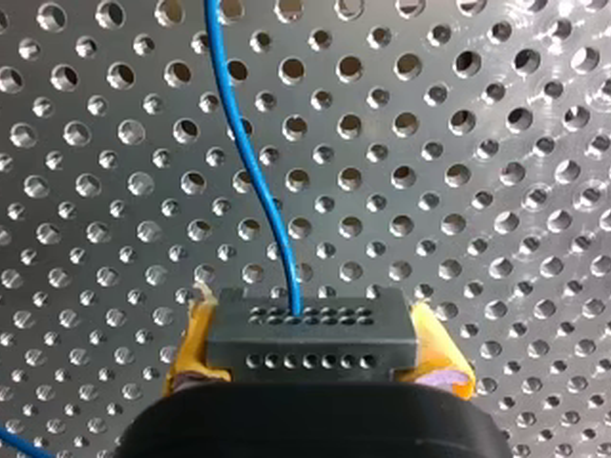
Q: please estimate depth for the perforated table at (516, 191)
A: 22.0 cm.
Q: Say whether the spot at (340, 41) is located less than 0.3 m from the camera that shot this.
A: yes
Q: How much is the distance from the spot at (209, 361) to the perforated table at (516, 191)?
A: My estimate is 15.0 cm.
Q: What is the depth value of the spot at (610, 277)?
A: Estimated at 23.5 cm.
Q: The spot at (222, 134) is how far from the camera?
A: About 21.2 cm from the camera.
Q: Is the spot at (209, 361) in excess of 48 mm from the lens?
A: yes
